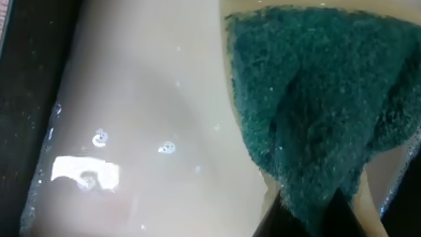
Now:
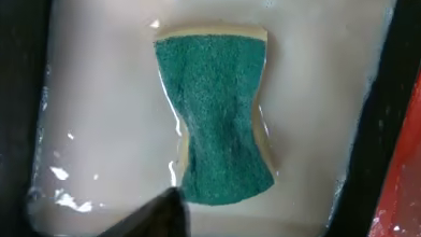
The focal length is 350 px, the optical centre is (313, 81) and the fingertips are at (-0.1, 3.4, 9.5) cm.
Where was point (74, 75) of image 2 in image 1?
[94, 84]
